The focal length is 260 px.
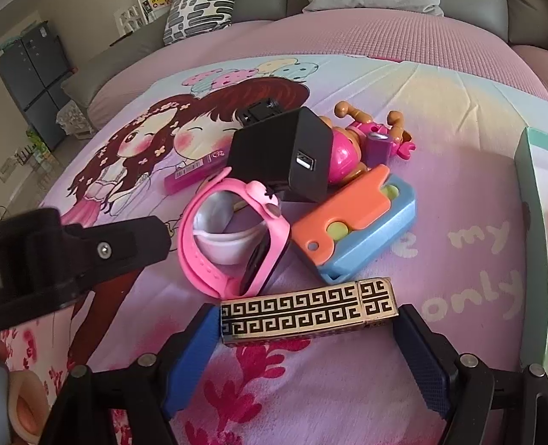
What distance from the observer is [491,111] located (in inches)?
6.52

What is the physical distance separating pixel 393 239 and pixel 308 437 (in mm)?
104

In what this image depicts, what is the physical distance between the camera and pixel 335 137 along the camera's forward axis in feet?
0.458

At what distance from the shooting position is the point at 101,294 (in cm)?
16.5

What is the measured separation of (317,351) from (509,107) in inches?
11.15

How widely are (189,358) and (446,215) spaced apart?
0.485 feet

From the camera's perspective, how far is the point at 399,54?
11.69 inches

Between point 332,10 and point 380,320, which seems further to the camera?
point 332,10

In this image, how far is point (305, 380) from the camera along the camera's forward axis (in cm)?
10.2

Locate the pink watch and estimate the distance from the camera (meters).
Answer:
(236, 239), 0.130 meters

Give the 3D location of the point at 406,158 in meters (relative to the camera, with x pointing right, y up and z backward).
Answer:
(0.084, 0.042, -0.151)

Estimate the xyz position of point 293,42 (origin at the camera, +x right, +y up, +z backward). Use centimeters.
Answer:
(2.7, 33.8, -40.9)

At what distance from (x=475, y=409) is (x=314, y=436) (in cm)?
7.3

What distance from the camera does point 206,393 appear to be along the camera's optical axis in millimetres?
108

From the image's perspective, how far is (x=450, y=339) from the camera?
0.092m

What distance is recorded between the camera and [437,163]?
0.151 m

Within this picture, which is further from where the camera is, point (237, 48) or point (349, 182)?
point (237, 48)

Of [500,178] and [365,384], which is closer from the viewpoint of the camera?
[365,384]
